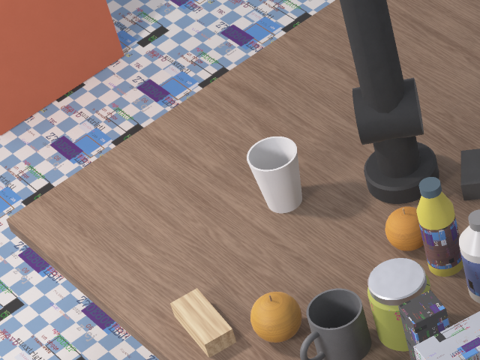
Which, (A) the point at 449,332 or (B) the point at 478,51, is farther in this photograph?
(B) the point at 478,51

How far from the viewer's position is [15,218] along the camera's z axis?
3165 mm

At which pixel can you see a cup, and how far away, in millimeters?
(277, 172), 2970 millimeters

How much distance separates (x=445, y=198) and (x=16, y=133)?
171.5 cm

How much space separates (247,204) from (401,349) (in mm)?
417

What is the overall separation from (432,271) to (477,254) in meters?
0.142

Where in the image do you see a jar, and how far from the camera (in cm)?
[392, 292], 271.5 cm

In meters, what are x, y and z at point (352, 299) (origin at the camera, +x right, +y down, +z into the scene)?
(0.156, 0.166, 2.788)

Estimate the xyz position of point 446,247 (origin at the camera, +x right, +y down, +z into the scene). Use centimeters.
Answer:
(29.1, 9.6, 283.0)

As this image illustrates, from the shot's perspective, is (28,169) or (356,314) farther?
(28,169)

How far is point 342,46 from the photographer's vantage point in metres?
3.306

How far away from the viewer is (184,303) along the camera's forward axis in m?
2.902

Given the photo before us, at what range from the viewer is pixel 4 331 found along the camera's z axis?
3.877 meters

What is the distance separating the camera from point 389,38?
111.17 inches

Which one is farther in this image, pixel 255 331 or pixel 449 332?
pixel 255 331

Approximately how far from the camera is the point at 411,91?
9.524 ft

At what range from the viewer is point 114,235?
308.6 cm

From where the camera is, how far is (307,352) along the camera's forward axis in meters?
2.747

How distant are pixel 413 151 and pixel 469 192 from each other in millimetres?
102
